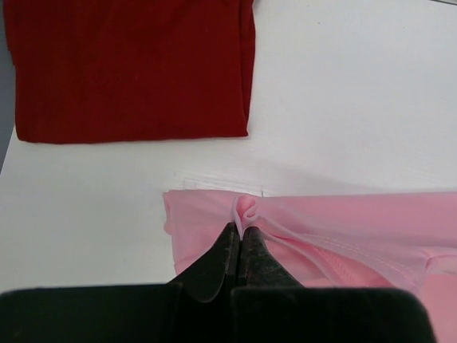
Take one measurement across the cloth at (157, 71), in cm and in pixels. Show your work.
Actual span ≈ 24.2 cm
Edge pixels: (16, 71), (252, 71)
Apparent span = 252 − 16 = 236 px
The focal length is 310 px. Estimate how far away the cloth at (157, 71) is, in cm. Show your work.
Depth = focal length × actual span ÷ apparent span = 310 × 24.2 ÷ 236 = 31.8 cm
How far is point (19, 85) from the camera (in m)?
0.317
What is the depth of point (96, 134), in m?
0.321
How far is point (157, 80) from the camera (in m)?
0.309
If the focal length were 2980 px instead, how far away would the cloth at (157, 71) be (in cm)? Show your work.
Depth = focal length × actual span ÷ apparent span = 2980 × 24.2 ÷ 236 = 305.6 cm
